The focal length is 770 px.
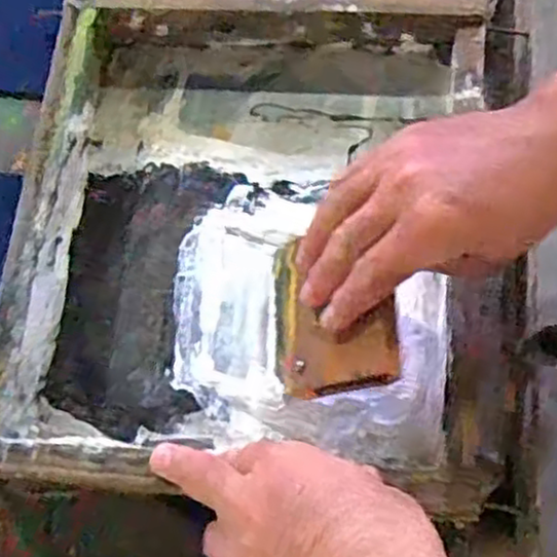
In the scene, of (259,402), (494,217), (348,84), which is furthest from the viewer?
(348,84)

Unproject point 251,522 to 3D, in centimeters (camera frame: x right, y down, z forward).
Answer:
(-1.2, 11.1, 35.2)

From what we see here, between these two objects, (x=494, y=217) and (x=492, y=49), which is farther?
(x=492, y=49)

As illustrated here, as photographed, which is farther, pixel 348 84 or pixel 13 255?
pixel 348 84

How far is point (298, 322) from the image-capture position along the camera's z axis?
0.476m

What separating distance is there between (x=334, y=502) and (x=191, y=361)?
0.627 feet

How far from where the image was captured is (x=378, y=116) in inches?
21.46

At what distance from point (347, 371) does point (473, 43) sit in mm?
246

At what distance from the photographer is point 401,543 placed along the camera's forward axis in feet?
1.051

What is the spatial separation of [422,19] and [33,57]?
0.294 meters

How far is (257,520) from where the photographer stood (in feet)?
1.148

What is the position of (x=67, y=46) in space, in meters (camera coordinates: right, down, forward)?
(-0.148, -0.162, 0.533)

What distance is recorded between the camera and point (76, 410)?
500 millimetres

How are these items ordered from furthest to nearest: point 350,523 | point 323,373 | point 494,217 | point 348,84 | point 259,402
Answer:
point 348,84, point 259,402, point 323,373, point 494,217, point 350,523

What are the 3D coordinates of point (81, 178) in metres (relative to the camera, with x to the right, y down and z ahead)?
(-0.140, -0.072, 0.545)

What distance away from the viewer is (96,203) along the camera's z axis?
539 millimetres

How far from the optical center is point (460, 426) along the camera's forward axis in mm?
461

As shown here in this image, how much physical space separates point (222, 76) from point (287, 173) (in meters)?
0.090

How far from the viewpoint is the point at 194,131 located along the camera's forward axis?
21.71 inches

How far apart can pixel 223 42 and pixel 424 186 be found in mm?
245

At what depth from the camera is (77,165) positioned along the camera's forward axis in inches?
21.45

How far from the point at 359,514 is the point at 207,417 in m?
0.181
